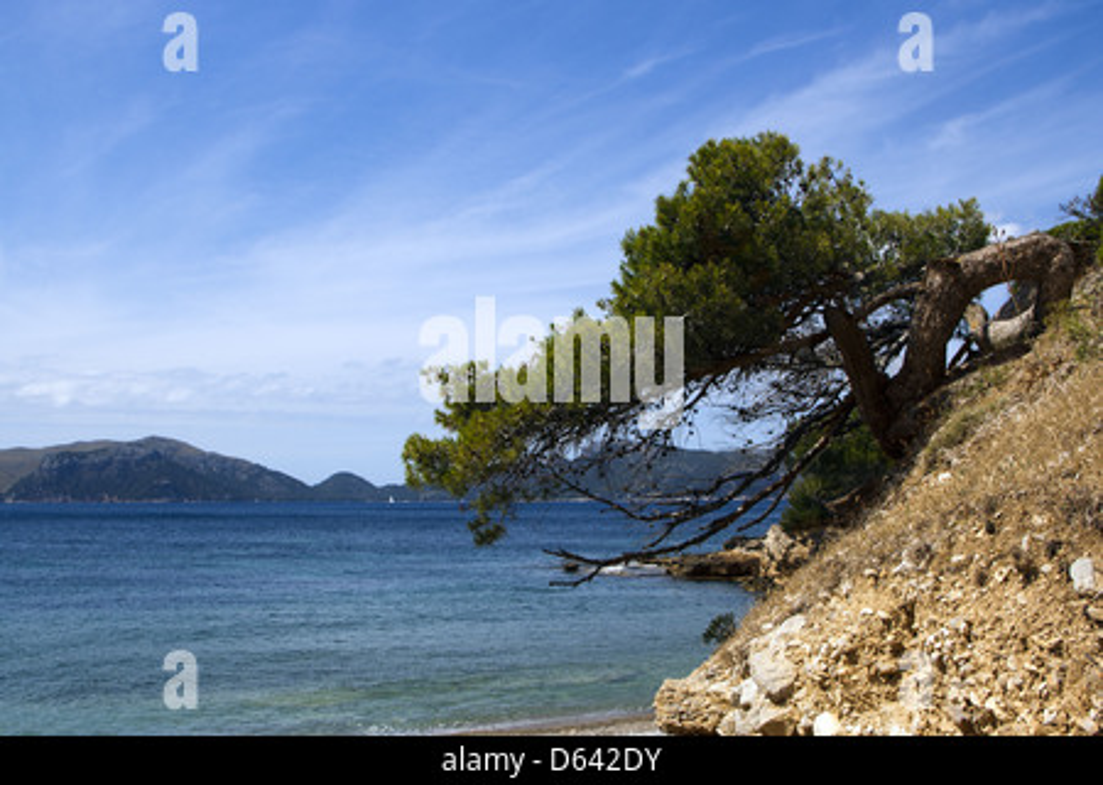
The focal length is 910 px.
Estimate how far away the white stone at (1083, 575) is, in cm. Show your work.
Edges: (1085, 556), (1085, 594)
Physical size ≈ 32.1 cm
Size in the image = 594 - 556 = 38 px
Depth = focal length · physical size / size in the image = 910 · 32.1 / 38 = 768.7 cm
